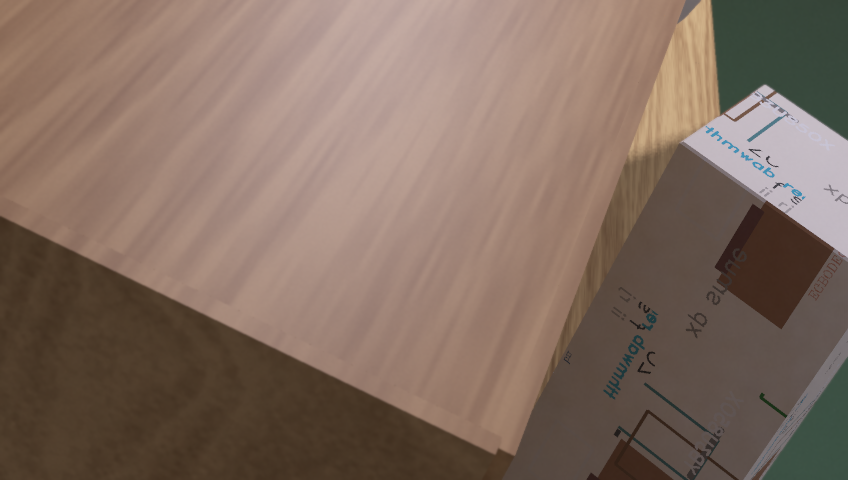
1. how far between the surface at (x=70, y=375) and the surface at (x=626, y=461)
Just about 300 millimeters.
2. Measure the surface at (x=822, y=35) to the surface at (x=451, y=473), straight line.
It's about 2610 millimeters.
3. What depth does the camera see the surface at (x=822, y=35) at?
2802 millimeters or so.
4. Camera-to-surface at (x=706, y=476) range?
Roughly 566 millimeters.
